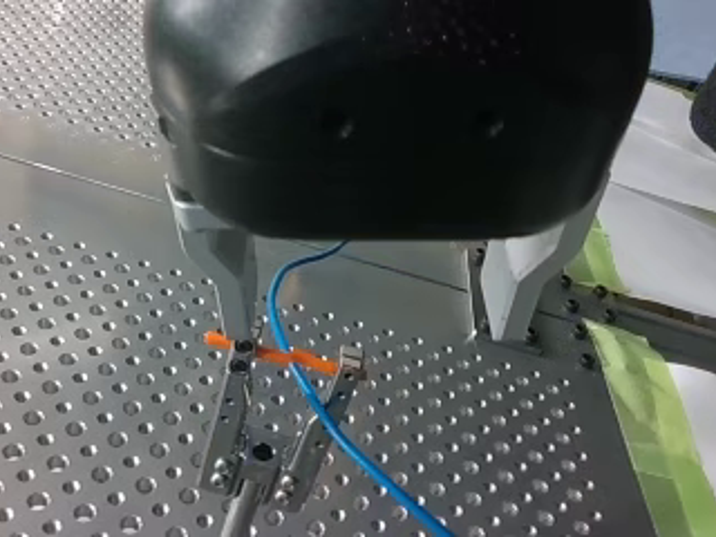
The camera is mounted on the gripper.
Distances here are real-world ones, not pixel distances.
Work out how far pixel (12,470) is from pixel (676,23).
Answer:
They're about 1183 mm apart.
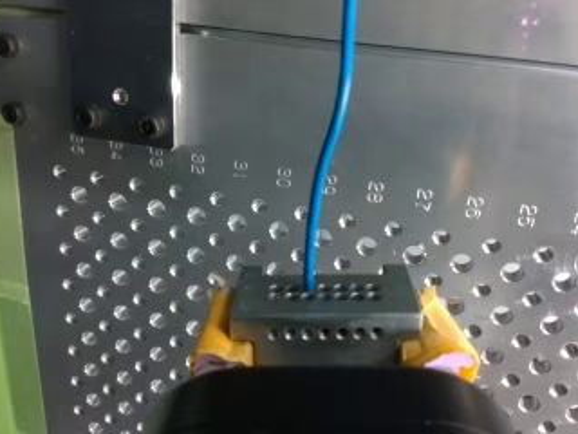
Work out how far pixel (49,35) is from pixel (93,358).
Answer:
They're about 165 mm apart.
